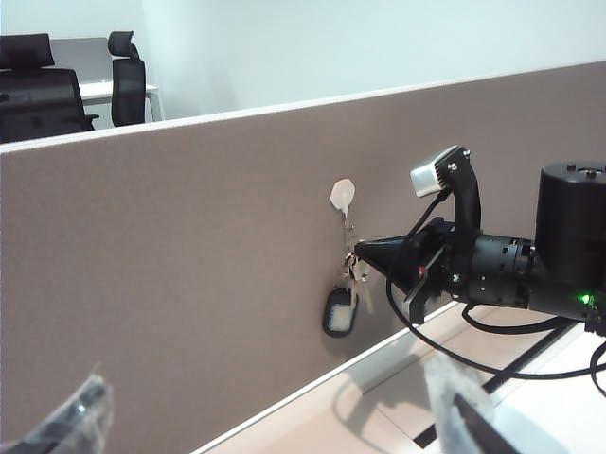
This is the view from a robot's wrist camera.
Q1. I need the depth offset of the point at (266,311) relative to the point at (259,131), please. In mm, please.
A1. 73 mm.

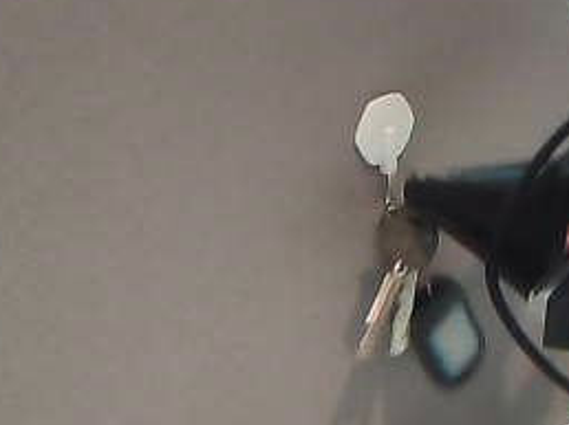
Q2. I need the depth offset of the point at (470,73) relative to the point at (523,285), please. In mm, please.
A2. 88 mm.

